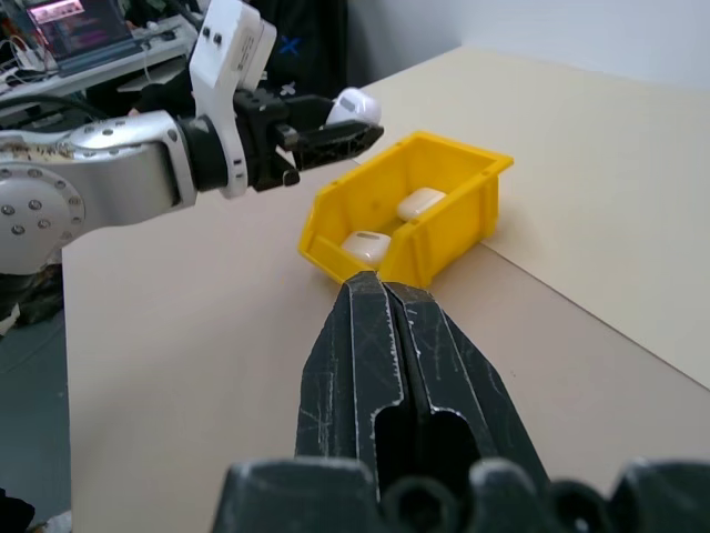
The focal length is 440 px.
In terms of depth, which comes first from the camera: the spot at (382,345) or the spot at (279,173)?
A: the spot at (279,173)
B: the spot at (382,345)
B

Say the depth of the spot at (462,208).
A: 782 millimetres
B: 534 millimetres
C: 365 millimetres
D: 1146 millimetres
C

Estimate depth: the spot at (524,303).
A: 355 millimetres
B: 172 millimetres
A

ok so the spot at (344,139) and the spot at (619,421), which one is further away from the camera in this shot
A: the spot at (619,421)
B: the spot at (344,139)
B

How far away from the viewer does the spot at (663,305) sit?
A: 162 millimetres
B: 80 millimetres
C: 328 millimetres
C

how far apart the spot at (524,303) and the spot at (619,421)
A: 111 millimetres
B: 245 millimetres
C: 165 millimetres
D: 364 millimetres
A

How far is the spot at (462,208) located from the spot at (344,139)?
A: 243 millimetres
B: 115 millimetres
C: 55 millimetres
B

